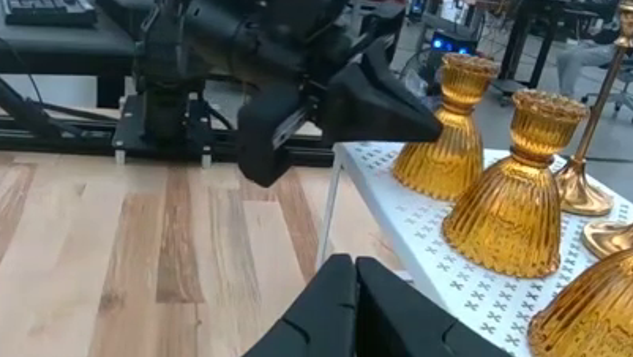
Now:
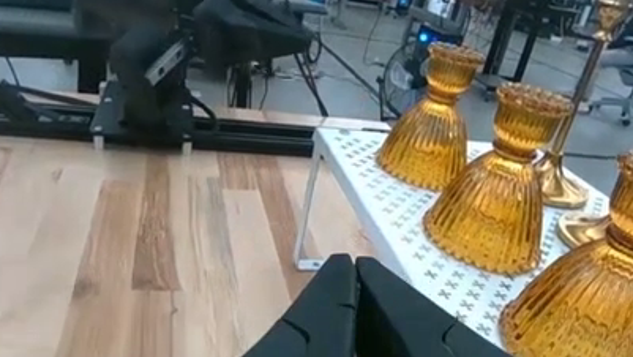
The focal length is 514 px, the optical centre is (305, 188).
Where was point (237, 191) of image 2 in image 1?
[257, 203]
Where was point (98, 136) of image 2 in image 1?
[120, 150]
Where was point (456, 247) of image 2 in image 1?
[476, 253]
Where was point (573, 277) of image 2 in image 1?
[603, 288]
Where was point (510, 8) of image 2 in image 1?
[525, 13]
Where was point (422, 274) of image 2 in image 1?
[448, 285]
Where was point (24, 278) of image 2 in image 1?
[51, 292]
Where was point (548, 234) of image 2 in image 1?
[573, 243]
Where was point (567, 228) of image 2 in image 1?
[593, 236]
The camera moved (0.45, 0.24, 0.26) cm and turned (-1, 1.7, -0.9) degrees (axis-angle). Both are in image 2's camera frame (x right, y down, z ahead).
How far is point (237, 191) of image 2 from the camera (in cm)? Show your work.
Match in image 1: (257, 203)
Lens distortion: small
Without the rotation = (257, 203) rotated by (1, -1.7, 0.9) degrees = (241, 193)
Parallax in x = 241 − 237 = 4 px, too small to triangulate
Estimated depth ≈ 59.1 cm
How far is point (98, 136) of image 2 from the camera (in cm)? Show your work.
Match in image 1: (120, 150)
Lens distortion: small
Without the rotation = (120, 150) rotated by (1, -1.7, 0.9) degrees = (103, 137)
Parallax in x = 103 − 98 = 5 px, too small to triangulate
Estimated depth ≈ 62.2 cm
